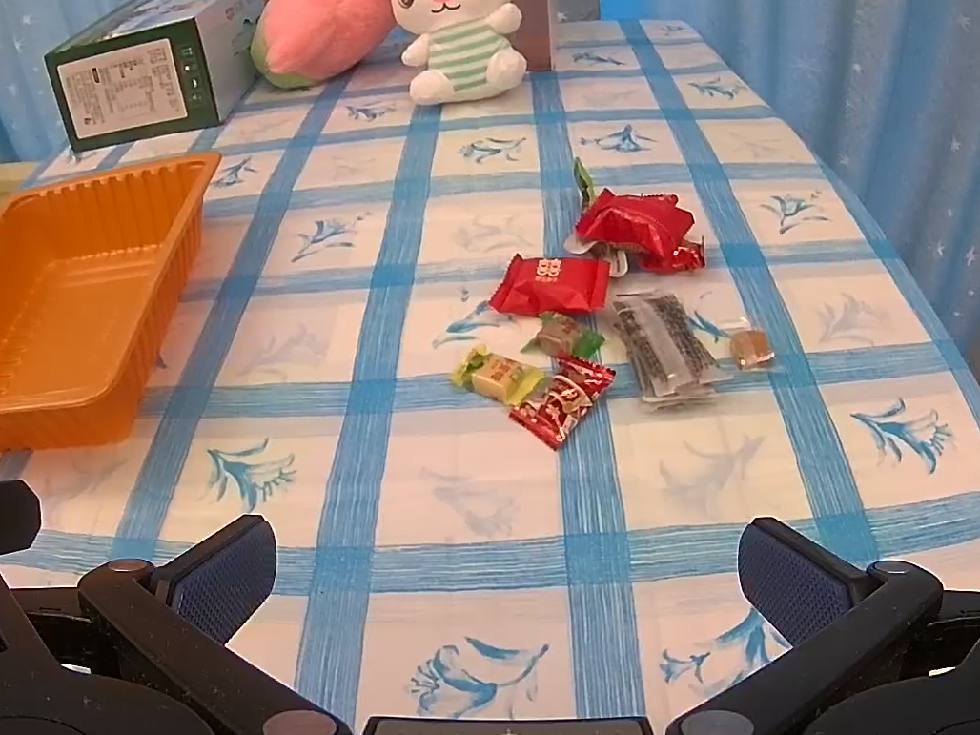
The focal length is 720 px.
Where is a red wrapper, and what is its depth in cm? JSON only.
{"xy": [538, 284], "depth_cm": 42.7}
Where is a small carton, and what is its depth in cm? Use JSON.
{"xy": [162, 65], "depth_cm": 65.2}
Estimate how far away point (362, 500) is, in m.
0.348
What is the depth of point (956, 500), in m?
0.308
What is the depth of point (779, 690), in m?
0.062
